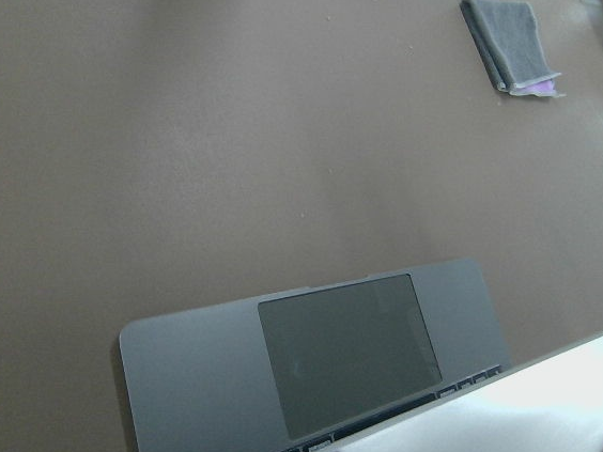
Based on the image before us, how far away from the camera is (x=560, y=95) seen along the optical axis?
629mm

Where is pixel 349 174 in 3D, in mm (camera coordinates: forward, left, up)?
(402, -38, 41)

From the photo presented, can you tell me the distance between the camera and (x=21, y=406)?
24.3 centimetres

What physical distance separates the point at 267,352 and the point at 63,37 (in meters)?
0.23

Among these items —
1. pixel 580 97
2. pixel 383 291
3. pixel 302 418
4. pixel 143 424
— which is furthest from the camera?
pixel 580 97

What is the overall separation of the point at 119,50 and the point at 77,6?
0.04 meters

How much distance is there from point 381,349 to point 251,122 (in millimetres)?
190

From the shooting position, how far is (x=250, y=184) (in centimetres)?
35.2

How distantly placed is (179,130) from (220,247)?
84 mm

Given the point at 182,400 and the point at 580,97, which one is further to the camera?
the point at 580,97

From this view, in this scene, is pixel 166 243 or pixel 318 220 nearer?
pixel 166 243

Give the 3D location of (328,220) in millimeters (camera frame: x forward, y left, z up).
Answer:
(376, -21, 4)

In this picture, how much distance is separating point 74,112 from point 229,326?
0.523ft

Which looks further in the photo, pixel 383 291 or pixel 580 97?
pixel 580 97

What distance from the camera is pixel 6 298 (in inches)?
10.04

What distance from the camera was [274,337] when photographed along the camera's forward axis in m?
0.31

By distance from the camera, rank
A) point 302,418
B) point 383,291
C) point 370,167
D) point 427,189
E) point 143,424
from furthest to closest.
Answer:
1. point 427,189
2. point 370,167
3. point 383,291
4. point 302,418
5. point 143,424

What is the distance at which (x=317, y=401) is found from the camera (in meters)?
0.31

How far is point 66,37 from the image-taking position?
31.7 cm

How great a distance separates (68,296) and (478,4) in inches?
21.35

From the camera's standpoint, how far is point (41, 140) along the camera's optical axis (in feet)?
0.95

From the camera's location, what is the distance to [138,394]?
0.26 meters

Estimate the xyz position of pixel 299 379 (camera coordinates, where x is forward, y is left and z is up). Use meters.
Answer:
(0.313, 0.001, -0.097)
